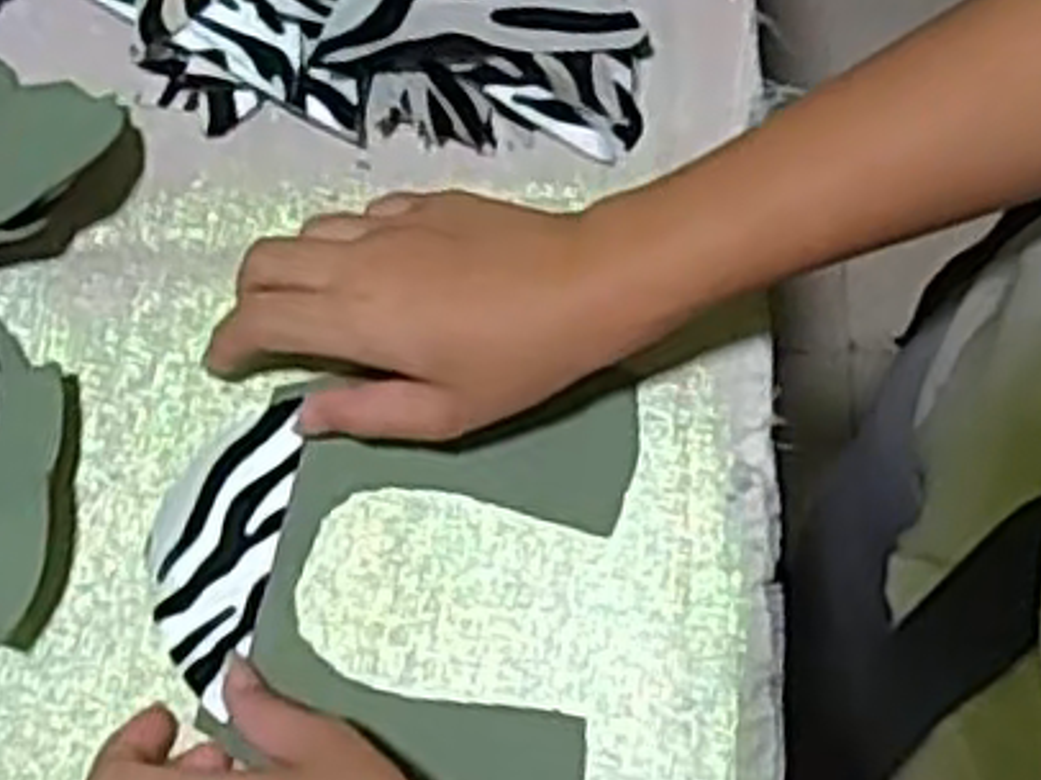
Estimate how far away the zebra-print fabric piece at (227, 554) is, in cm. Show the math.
Edges: (295, 387), (196, 718)
True span ≈ 11.2 cm
Apparent span = √((295 − 196)² + (718 − 387)²) = 345 px
Focal length ≈ 1540 px
Depth = focal length × true span / apparent span = 1540 × 11.2 / 345 = 50.0 cm
